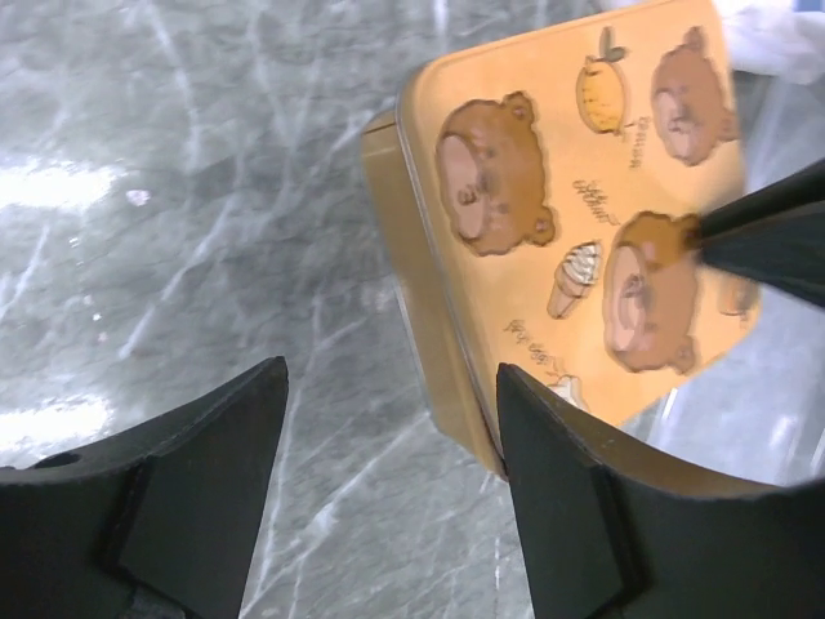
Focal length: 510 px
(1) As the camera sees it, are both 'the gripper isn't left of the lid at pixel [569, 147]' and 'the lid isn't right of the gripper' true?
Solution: no
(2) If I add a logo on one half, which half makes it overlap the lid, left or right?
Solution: right
